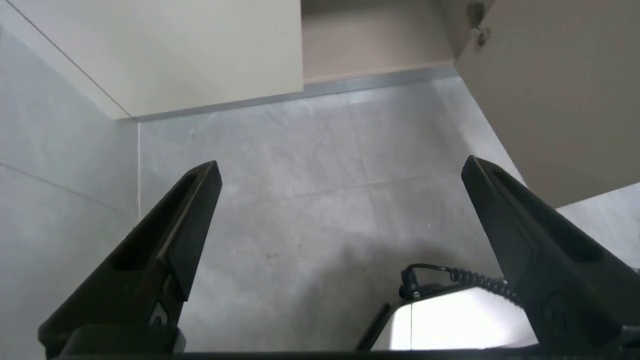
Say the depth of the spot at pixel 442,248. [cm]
75.1

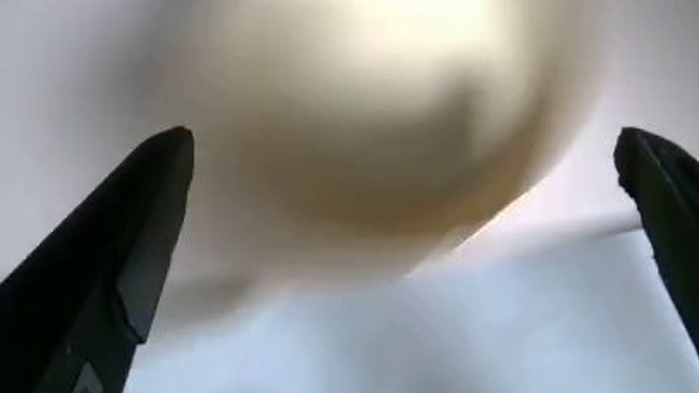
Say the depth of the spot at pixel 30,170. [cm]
25.0

